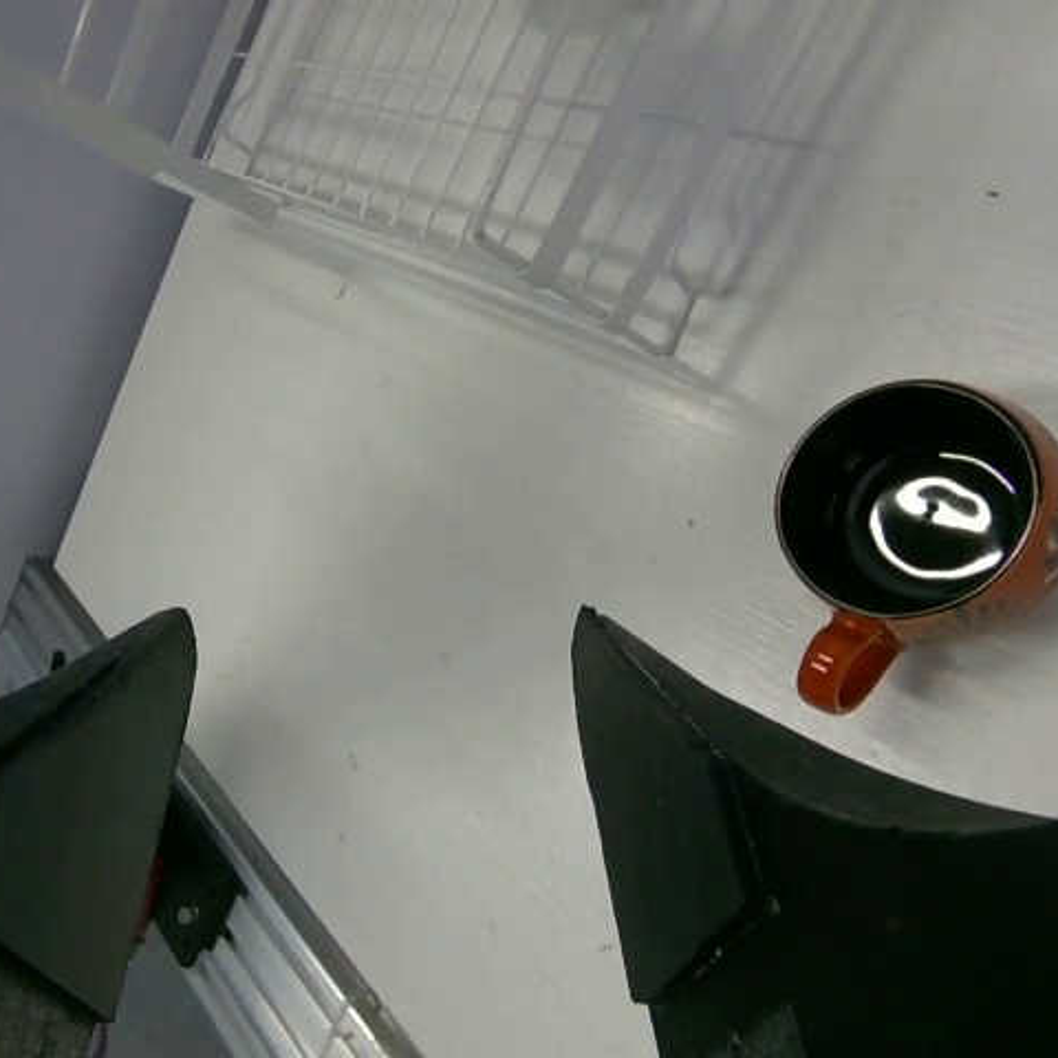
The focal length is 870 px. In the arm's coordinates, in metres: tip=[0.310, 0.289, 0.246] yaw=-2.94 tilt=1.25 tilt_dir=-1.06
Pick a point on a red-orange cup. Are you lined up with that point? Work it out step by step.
Red-orange cup: at (929, 497)
Going straight down, the gripper lands at: (831, 693)
Offset right in the image ≈ 0.044 m
Offset up in the image ≈ 0.061 m
Image right, in the arm's axes = (cos(yaw), sin(yaw)) = (cos(-2.94), sin(-2.94)) = (-0.980, -0.200)
Image up, in the arm's axes = (-sin(yaw), cos(yaw)) = (0.200, -0.980)
Move = offset right × image right + offset up × image up = 0.044 × (-0.980, -0.200) + 0.061 × (0.200, -0.980) = (-0.031, -0.069) m
Target = tip + move = (0.310, 0.289) + (-0.031, -0.069) = (0.279, 0.220) m
Length of the move = √((-0.031)² + (-0.069)²) = 0.076 m
Lined up (within 0.02 m)? 0.076 ≥ 0.02, so no
